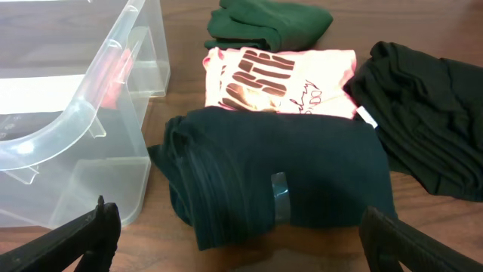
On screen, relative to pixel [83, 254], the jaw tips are higher.
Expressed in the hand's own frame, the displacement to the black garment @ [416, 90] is 17.4 cm right, 1.2 cm up and 16.6 cm forward.
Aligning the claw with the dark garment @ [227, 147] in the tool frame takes 1.1 cm left and 2.8 cm down.
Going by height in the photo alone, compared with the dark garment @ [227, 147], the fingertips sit lower.
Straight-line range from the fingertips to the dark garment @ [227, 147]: 12.3 cm.
